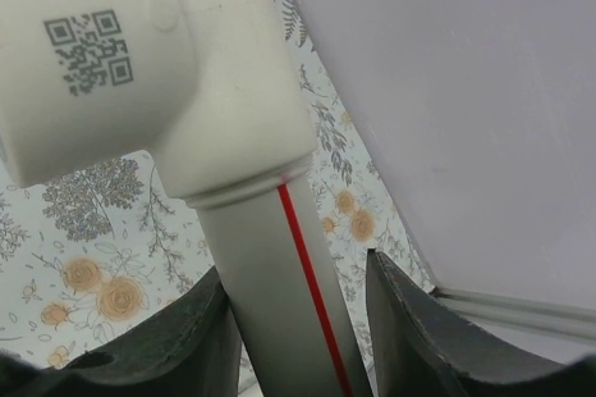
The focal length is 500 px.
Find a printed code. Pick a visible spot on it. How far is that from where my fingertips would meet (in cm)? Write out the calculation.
Where the fingertips would meet: pixel (306, 265), depth ≈ 14.9 cm
Printed code: pixel (87, 40), depth ≈ 7.4 cm
Forward = object depth - fingertip depth = 7.4 - 14.9 = -7.5 cm
Right of the fingertips ≈ -3.2 cm
Down from the fingertips ≈ -4.2 cm
Distance = √(forward² + right² + down²) = √((-7.5)² + (-3.2)² + (-4.2)²) = 9.2 cm
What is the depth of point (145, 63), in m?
0.080
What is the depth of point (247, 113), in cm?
9.2
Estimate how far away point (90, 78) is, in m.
0.075
